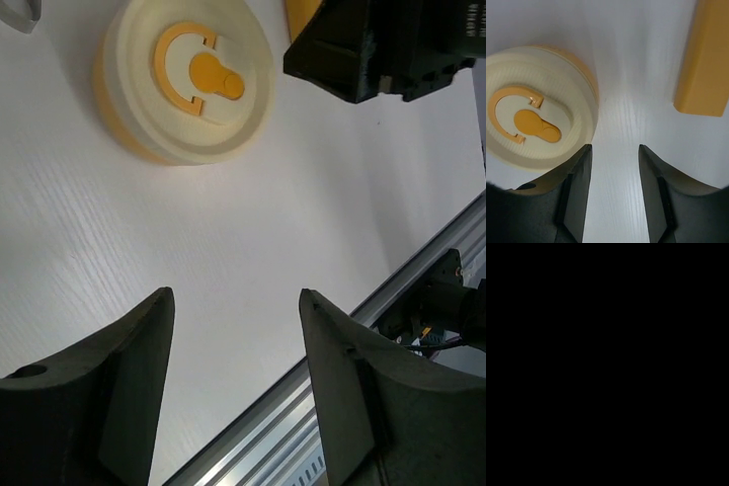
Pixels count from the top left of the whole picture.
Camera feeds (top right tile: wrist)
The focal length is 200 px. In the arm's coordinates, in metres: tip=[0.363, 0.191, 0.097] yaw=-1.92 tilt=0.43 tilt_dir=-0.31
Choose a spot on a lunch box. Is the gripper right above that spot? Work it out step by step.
Lunch box: pixel (529, 119)
Spot straight below the gripper: (616, 106)
Offset right in the picture ≈ -0.073 m
Offset up in the picture ≈ 0.014 m (as if seen from straight overhead; perspective puts the point's pixel below the landing spot)
Picture right, in the arm's axes = (cos(yaw), sin(yaw)) = (cos(-1.92), sin(-1.92)) = (-0.342, -0.940)
Picture up, in the arm's axes = (-sin(yaw), cos(yaw)) = (0.940, -0.342)
Move = offset right × picture right + offset up × picture up = -0.073 × (-0.342, -0.940) + 0.014 × (0.940, -0.342) = (0.038, 0.064) m
New position = tip + move = (0.363, 0.191) + (0.038, 0.064) = (0.401, 0.255) m
Length of the move = √(0.038² + 0.064²) = 0.074 m
Lined up (within 0.02 m)? 0.074 ≥ 0.02, so no
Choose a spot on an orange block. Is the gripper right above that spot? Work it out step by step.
Orange block: pixel (719, 50)
Spot straight below the gripper: (616, 106)
Offset right in the picture ≈ 0.095 m
Offset up in the picture ≈ 0.064 m
Picture right, in the arm's axes = (cos(yaw), sin(yaw)) = (cos(-1.92), sin(-1.92)) = (-0.342, -0.940)
Picture up, in the arm's axes = (-sin(yaw), cos(yaw)) = (0.940, -0.342)
Move = offset right × picture right + offset up × picture up = 0.095 × (-0.342, -0.940) + 0.064 × (0.940, -0.342) = (0.028, -0.111) m
New position = tip + move = (0.363, 0.191) + (0.028, -0.111) = (0.391, 0.080) m
Length of the move = √(0.028² + (-0.111)²) = 0.114 m
Lined up (within 0.02 m)? 0.114 ≥ 0.02, so no
